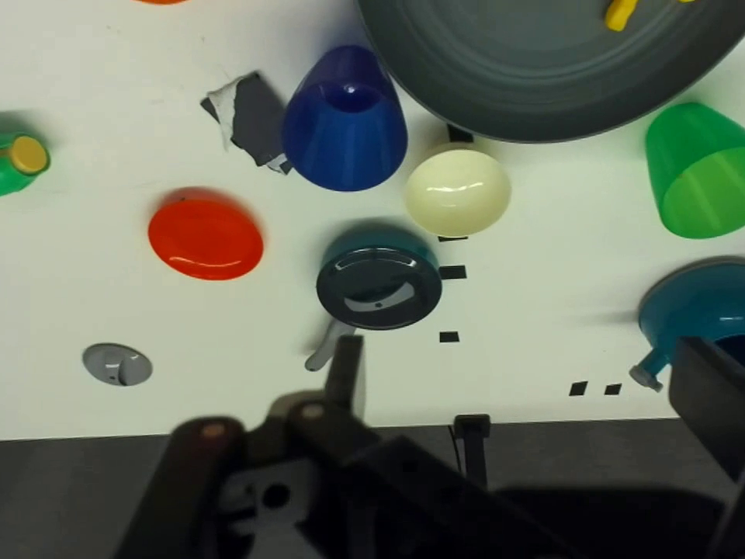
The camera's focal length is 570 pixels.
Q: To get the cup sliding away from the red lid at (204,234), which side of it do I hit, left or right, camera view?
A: Left
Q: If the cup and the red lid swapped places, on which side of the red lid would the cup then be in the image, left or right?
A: Left
